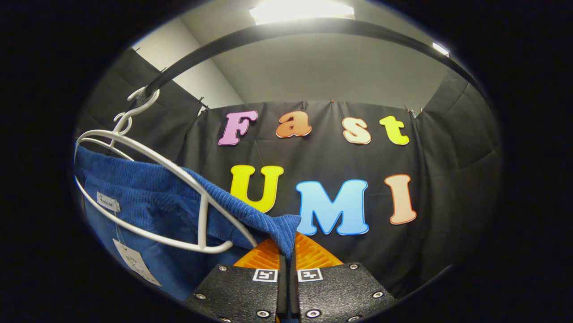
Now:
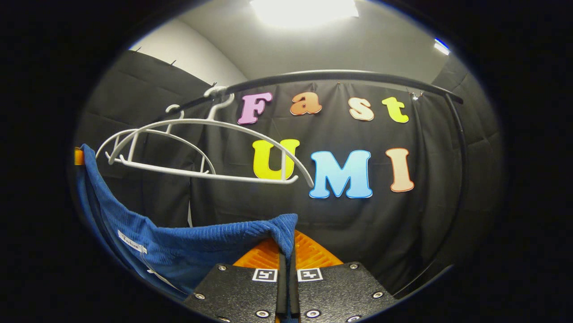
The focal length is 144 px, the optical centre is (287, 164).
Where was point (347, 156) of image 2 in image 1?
[339, 187]
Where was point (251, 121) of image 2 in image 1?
[232, 142]
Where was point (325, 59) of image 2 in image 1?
[319, 79]
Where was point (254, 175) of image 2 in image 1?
hidden
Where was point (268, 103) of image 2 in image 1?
[253, 122]
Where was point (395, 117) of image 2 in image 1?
[395, 139]
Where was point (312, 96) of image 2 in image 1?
[301, 116]
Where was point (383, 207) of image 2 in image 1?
[381, 241]
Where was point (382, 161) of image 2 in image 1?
[380, 191]
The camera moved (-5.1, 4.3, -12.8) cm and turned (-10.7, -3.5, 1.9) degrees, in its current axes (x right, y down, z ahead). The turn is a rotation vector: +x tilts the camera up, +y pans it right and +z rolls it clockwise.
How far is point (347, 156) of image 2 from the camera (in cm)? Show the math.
Match in image 1: (339, 187)
Lens distortion: small
With the camera's turn undone = (339, 187) rotated by (10.7, 3.5, -1.9) degrees = (349, 158)
Disparity in x = 349 - 347 = 2 px, too small to triangulate
Depth ≈ 76.6 cm
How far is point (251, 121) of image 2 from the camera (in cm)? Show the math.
Match in image 1: (232, 142)
Lens distortion: too large to triangulate
Depth ≈ 99.5 cm
